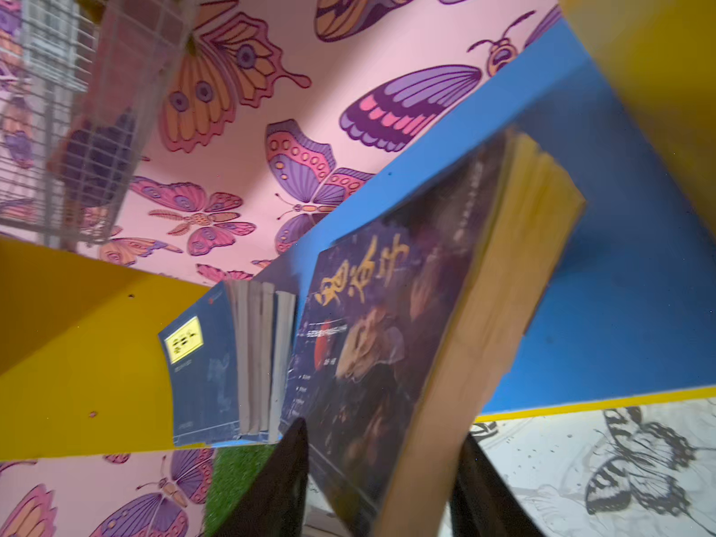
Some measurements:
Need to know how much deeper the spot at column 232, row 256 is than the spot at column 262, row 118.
30.2 centimeters
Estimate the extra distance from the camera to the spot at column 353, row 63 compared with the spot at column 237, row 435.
5.2 centimeters
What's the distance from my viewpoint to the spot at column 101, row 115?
18.6 centimeters
